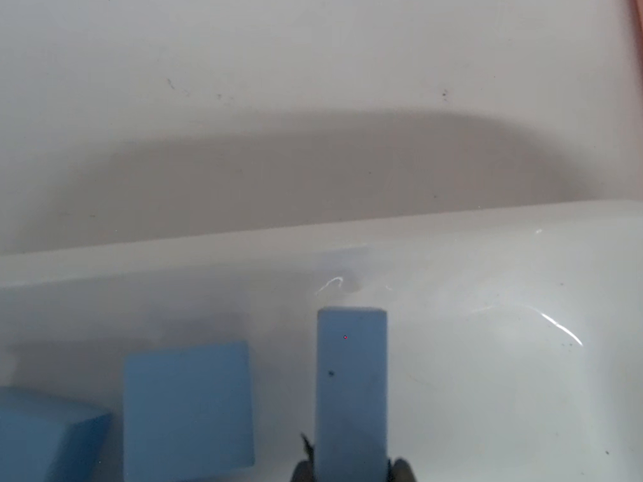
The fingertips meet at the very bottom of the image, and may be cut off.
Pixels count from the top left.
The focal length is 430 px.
need to line the fingers up with the white tub seen at x=601, y=234, which way, left or right? -> right
How deep is the white tub seen at x=601, y=234 relative to the fingertips, in the gripper's pointing direction? In m, please. Just the number. -> 0.039
to point at the blue bar seen at x=351, y=379 how must the gripper move in left right and up down
In m, please. Just the number. Use signs: + is right and up. -> [0.000, 0.027]
Which vertical adjustment, up or down in the camera picture, aims the jaws straight at the white tub seen at x=601, y=234? -> up
